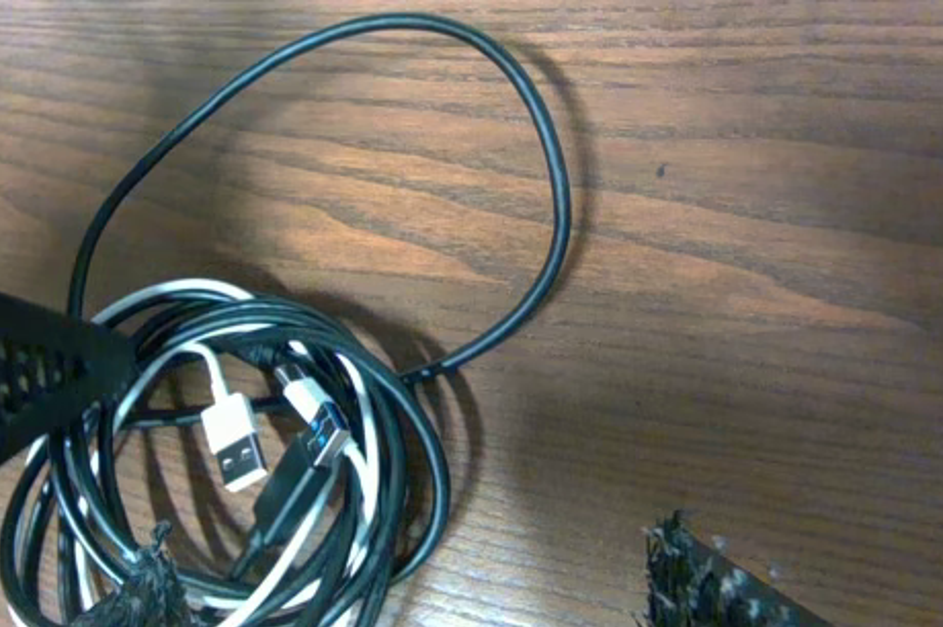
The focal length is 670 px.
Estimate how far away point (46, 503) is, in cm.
21.4
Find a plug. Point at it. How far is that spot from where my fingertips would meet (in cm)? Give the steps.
Where the fingertips would meet: pixel (398, 610), depth ≈ 9.5 cm
Plug: pixel (230, 416), depth ≈ 18.6 cm
Ahead = object depth - fingertip depth = 18.6 - 9.5 = 9.1 cm
Right of the fingertips ≈ -4.7 cm
Down from the fingertips ≈ -2.0 cm
Straight-line distance = √(ahead² + right² + down²) = √(9.1² + (-4.7)² + (-2.0)²) = 10.4 cm
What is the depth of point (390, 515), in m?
0.17
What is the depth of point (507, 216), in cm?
20.4
